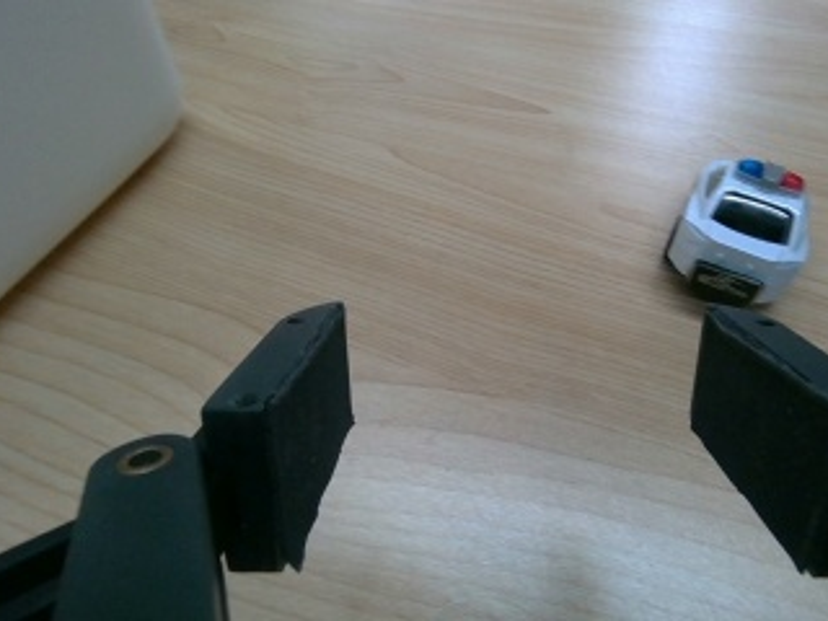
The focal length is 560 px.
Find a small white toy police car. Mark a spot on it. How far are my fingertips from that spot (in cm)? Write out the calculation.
Where the fingertips would meet: at (517, 342), depth ≈ 11.2 cm
Small white toy police car: at (738, 244), depth ≈ 17.4 cm
Ahead = object depth - fingertip depth = 17.4 - 11.2 = 6.2 cm
Right of the fingertips ≈ 7.4 cm
Down from the fingertips ≈ -2.7 cm
Total distance = √(ahead² + right² + down²) = √(6.2² + 7.4² + (-2.7)²) = 10.0 cm
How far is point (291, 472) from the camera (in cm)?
7.1
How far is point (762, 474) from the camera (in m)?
0.081
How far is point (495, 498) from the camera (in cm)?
15.3
